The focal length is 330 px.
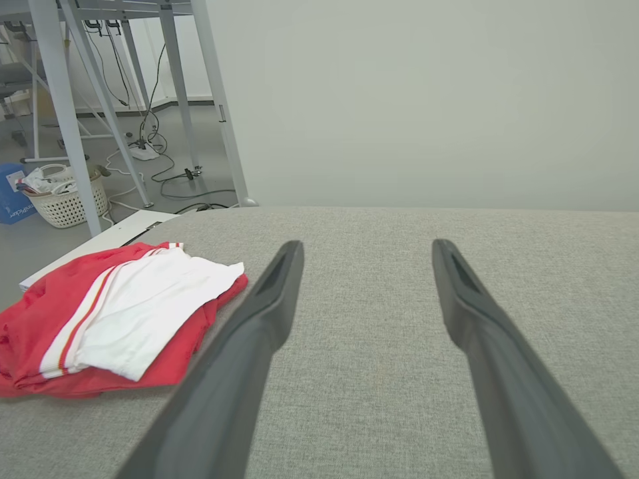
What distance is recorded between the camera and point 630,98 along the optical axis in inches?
18.56

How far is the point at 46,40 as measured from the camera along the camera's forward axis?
0.803 m

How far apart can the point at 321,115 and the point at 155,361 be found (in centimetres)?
51.9

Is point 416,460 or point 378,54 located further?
point 378,54

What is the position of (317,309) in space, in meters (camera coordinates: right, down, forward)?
(-0.001, 0.062, 0.292)

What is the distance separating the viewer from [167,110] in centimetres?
288.5

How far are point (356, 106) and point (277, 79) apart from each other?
0.510 feet

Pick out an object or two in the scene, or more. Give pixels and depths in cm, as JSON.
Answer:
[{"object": "garment", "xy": [108, 320], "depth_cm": 24.8}, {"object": "basket", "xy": [64, 199], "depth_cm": 120.6}]

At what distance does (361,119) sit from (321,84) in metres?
0.095

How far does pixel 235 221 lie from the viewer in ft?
1.504

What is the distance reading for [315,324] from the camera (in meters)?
0.280

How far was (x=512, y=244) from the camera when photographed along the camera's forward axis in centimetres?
34.3

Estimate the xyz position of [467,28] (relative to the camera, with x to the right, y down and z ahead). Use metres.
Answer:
(0.237, -0.340, 0.481)

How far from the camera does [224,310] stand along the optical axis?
303 mm

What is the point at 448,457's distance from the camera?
187 mm

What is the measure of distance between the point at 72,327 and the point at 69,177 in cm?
144.2

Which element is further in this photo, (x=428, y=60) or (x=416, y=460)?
(x=428, y=60)

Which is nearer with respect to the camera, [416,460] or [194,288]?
[416,460]
